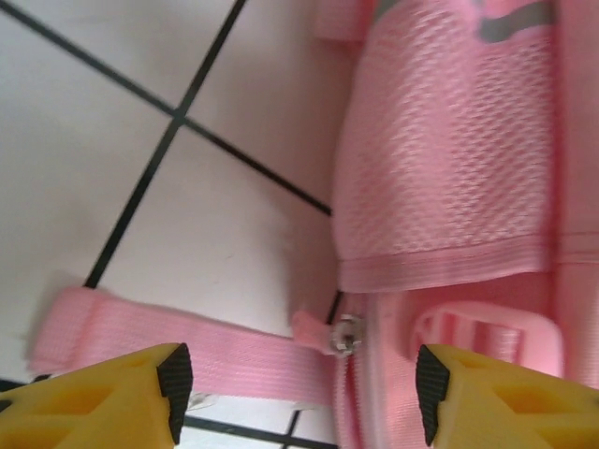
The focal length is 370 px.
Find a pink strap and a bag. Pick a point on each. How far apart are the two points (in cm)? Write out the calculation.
Pink strap: pixel (92, 326), depth ≈ 11.9 cm
Bag: pixel (477, 93), depth ≈ 13.1 cm
Difference in the image plane ≈ 15.3 cm
Depth difference = 13.1 - 11.9 = 1.2 cm
Distance = √(difference in the image plane² + depth difference²) = √(15.3² + 1.2²) = 15.3 cm
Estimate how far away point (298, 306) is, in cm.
16.2
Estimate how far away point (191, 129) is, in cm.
13.7
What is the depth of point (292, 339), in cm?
16.1
